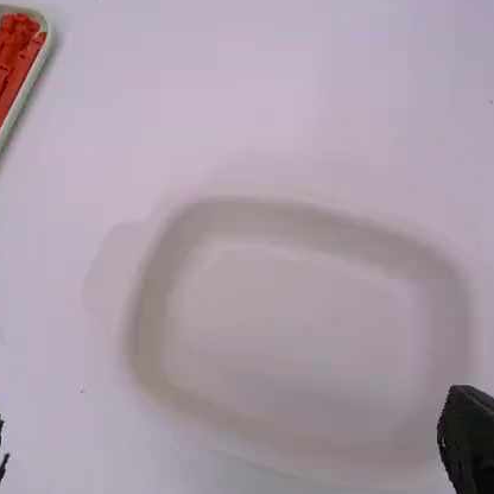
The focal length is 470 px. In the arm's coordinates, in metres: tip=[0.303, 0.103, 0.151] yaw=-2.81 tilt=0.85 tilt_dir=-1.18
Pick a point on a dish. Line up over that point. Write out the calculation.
Dish: at (296, 336)
Where the gripper would land: (244, 432)
Offset right in the picture ≈ 0.032 m
Offset up in the picture ≈ 0.055 m
Picture right, in the arm's axes = (cos(yaw), sin(yaw)) = (cos(-2.81), sin(-2.81)) = (-0.946, -0.326)
Picture up, in the arm's axes = (-sin(yaw), cos(yaw)) = (0.326, -0.946)
Move = offset right × picture right + offset up × picture up = 0.032 × (-0.946, -0.326) + 0.055 × (0.326, -0.946) = (-0.012, -0.062) m
New position = tip + move = (0.303, 0.103) + (-0.012, -0.062) = (0.291, 0.041) m
Distance to move = √((-0.012)² + (-0.062)²) = 0.063 m
Lined up before moving (within 0.02 m)? 0.063 ≥ 0.02, so no
